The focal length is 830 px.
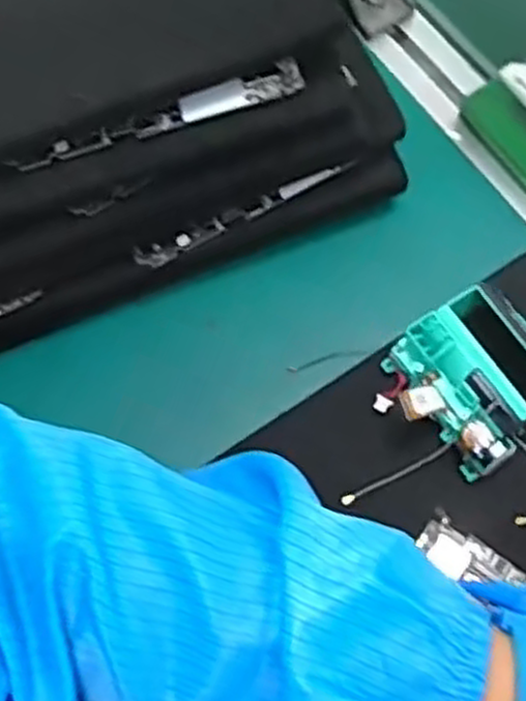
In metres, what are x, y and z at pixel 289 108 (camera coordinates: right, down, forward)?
(0.012, -0.107, 0.365)

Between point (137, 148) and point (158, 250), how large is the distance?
0.196ft

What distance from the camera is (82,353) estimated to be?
453 mm

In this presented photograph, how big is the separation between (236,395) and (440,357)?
0.551 ft

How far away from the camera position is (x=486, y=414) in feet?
1.152

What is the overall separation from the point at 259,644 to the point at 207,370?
22.0 cm

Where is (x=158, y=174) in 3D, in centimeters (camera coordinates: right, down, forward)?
(-4.6, -8.0, 37.7)

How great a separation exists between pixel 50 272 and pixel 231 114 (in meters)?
0.115

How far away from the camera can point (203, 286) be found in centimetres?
44.9

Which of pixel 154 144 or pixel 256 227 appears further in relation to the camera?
pixel 256 227

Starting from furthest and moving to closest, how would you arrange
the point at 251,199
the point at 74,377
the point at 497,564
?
the point at 74,377 > the point at 251,199 > the point at 497,564

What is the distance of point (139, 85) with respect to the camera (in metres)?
0.355

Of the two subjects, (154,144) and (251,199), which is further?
(251,199)

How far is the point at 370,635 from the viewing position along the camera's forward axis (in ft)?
0.900

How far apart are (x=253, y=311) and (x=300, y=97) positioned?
13.7cm

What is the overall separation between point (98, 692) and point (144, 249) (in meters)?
0.203

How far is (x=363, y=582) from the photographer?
279 mm

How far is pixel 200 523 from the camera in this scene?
0.299 m

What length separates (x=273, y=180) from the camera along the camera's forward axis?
0.401 metres

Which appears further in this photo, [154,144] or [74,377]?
[74,377]

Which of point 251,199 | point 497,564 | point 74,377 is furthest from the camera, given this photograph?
point 74,377

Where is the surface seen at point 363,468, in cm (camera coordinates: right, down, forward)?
(4.7, 5.3, 37.5)

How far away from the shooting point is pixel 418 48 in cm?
48.1
